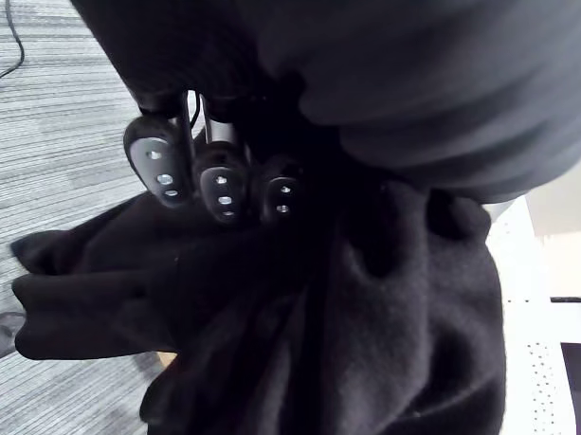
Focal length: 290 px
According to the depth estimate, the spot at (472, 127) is 0.058 meters from the camera.
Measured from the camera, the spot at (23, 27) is 0.610 meters away.
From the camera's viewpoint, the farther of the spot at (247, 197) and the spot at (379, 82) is the spot at (247, 197).
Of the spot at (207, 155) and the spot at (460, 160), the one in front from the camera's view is the spot at (460, 160).
